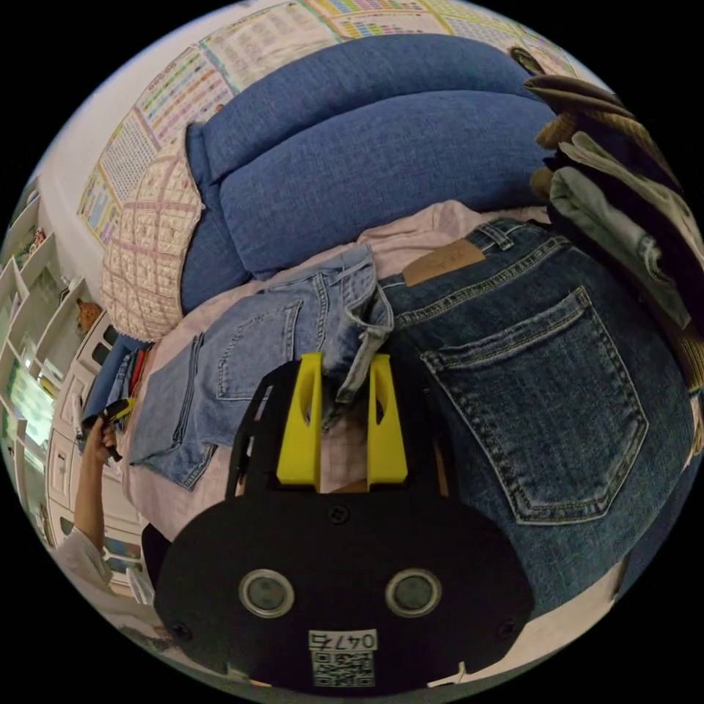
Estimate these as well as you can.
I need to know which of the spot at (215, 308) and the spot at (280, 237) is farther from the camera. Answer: I'd go with the spot at (215, 308).
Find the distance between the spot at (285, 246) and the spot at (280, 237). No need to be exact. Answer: Around 0.04 meters.
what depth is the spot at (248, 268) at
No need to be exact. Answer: 0.98 meters from the camera.
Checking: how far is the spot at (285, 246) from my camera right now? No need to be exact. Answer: Depth: 0.82 meters.
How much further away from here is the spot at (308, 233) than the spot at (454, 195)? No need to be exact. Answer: The spot at (308, 233) is 0.18 meters farther back.
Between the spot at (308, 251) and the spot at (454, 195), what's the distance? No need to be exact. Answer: About 0.66 meters apart.
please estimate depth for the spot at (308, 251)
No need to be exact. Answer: The spot at (308, 251) sits about 0.85 meters away.
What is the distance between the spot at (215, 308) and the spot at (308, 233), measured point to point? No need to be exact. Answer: 0.72 meters or so.
